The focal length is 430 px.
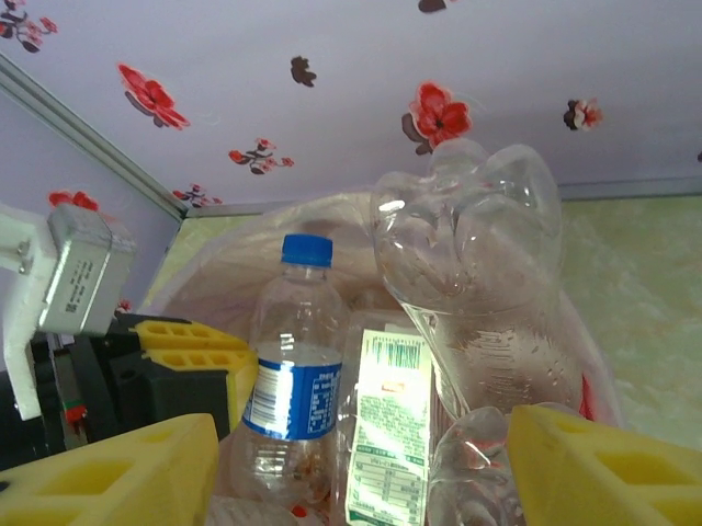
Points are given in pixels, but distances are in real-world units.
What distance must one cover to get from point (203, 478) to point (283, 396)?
139 mm

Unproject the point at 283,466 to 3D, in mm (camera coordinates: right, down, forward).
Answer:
(-38, 110, 230)

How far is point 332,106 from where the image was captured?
0.544 meters

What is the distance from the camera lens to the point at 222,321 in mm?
295

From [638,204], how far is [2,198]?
887 mm

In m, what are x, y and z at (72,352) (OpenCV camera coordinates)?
(-0.122, 0.038, 0.183)

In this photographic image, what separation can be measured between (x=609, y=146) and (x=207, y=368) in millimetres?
488

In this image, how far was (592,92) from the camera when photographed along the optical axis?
1.405 ft

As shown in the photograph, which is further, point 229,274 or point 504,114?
point 504,114

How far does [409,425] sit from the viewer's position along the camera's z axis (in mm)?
217

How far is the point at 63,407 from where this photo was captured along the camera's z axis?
0.165m

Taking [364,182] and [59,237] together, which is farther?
[364,182]

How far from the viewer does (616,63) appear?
395mm

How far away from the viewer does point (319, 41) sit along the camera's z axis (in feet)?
1.527

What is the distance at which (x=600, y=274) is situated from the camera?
0.458 m

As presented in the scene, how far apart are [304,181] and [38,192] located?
440mm

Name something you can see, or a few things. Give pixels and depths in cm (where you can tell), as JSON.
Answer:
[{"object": "bin", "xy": [223, 270], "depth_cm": 28.1}, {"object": "white-labelled bottle", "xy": [386, 429], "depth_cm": 21.9}, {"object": "upended clear bottle", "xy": [472, 252]}]

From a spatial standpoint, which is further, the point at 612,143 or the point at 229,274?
the point at 612,143
